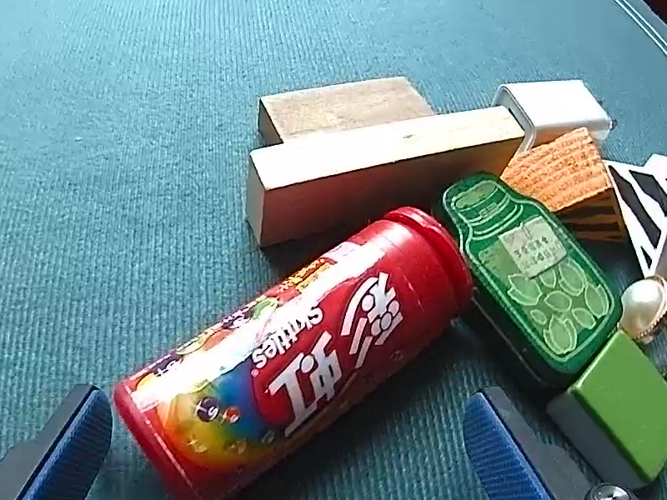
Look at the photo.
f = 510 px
grip width for the red can = 3.3 cm
depth of the red can = 10.2 cm
